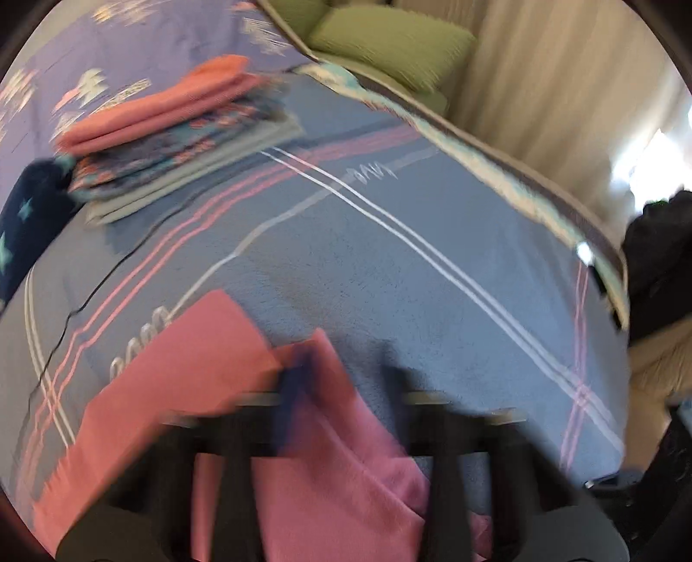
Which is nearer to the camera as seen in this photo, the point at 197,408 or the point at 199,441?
the point at 199,441

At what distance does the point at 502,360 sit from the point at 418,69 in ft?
2.495

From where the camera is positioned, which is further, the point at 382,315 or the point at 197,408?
the point at 382,315

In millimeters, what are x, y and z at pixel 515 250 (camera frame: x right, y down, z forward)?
(182, -32, 238)

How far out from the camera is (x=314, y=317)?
5.86 inches

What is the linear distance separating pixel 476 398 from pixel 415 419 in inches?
3.57

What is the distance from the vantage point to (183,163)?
0.184m

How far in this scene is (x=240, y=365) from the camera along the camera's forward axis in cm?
12.1

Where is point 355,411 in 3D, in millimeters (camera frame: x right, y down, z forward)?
(6, 64, 121)

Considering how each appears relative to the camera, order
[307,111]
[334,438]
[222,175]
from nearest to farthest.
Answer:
1. [334,438]
2. [222,175]
3. [307,111]

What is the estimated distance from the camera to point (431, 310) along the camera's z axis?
16.4cm

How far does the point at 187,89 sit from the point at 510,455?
29.0 centimetres

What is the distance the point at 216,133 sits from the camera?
0.629ft

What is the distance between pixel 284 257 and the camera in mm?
166

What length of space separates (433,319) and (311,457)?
108 mm

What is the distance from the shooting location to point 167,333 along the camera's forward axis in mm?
125

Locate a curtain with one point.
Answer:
(540, 87)

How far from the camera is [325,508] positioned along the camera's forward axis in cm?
8.9
